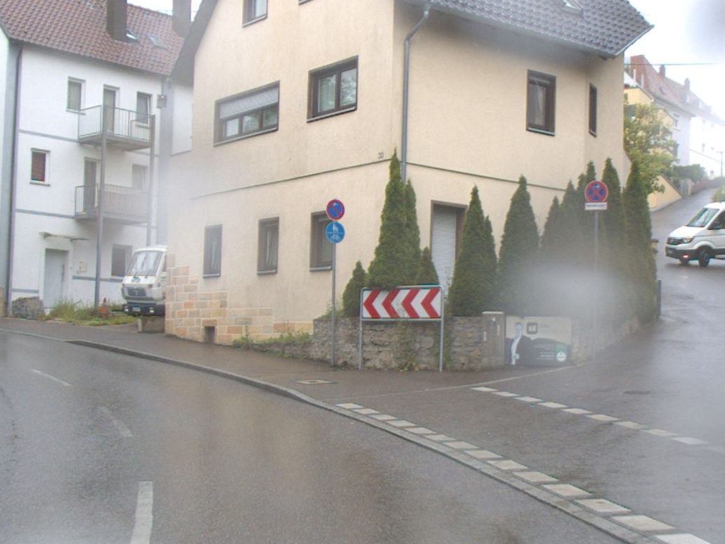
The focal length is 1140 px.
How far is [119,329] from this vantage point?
109ft

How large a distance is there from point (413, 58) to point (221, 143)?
716 cm

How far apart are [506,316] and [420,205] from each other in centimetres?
429

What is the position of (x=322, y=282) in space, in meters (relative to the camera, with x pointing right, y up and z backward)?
(-0.89, -0.23, -25.27)

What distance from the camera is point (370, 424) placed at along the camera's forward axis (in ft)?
45.5

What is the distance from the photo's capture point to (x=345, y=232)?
2283 cm

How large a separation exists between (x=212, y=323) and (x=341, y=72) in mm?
7460

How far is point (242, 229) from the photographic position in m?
28.1

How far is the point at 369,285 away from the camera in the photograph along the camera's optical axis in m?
22.3

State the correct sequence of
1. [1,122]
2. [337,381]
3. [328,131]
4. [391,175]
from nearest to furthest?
[337,381]
[391,175]
[328,131]
[1,122]

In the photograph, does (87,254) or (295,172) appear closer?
(295,172)

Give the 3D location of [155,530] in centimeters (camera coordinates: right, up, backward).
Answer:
(-139, -166, -773)

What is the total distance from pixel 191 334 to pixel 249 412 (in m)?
3.47

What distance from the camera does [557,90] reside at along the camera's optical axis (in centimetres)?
2648

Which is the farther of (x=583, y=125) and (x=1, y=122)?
(x=1, y=122)

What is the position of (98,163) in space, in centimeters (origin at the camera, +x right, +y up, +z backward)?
(-931, 366, -4096)

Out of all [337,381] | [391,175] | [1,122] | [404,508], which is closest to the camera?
[404,508]

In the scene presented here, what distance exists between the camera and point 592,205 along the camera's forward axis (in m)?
20.6

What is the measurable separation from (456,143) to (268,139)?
5184 mm

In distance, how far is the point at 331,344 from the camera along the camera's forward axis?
2332 centimetres

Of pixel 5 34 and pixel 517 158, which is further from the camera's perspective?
pixel 5 34

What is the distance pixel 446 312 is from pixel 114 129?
24.0 meters

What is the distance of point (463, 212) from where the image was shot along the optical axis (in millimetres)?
24835
